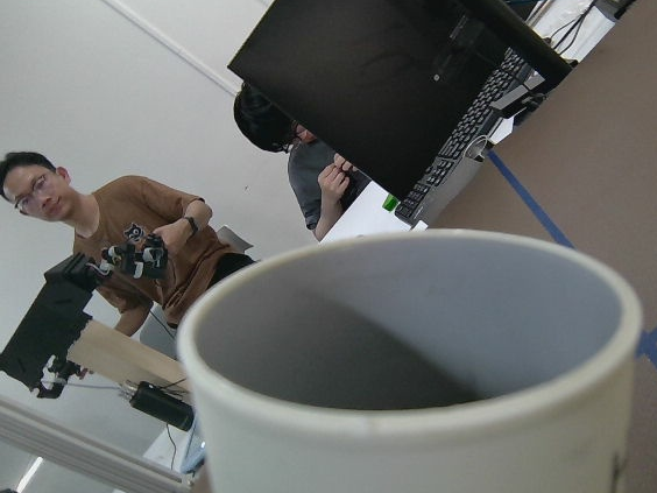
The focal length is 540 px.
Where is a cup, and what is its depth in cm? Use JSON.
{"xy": [433, 371], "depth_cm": 14.6}
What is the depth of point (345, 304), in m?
0.14
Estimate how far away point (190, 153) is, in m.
2.55
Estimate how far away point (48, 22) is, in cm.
223.4
